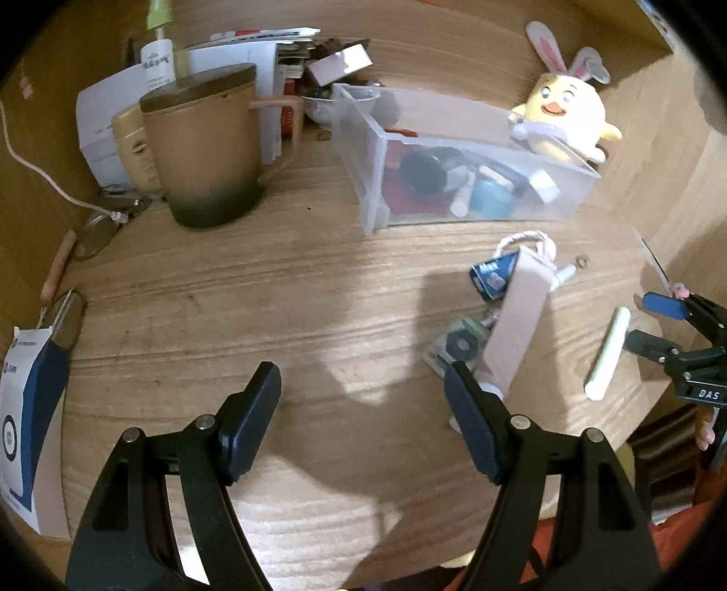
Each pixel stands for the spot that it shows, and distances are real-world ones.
I'd like to know the distance between pixel [196, 259] and pixel [376, 470].
17.8cm.
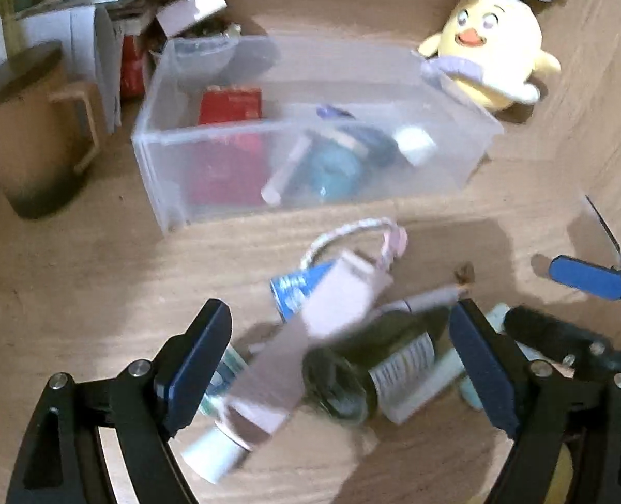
I'd like to know the distance between pixel [471, 164] and pixel [256, 233].
18.4cm.
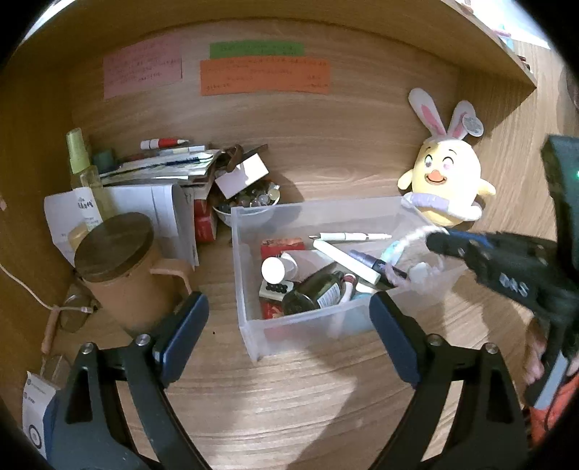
I'd like to know the distance between pixel [248, 121] and pixel [213, 199].
13.9cm.
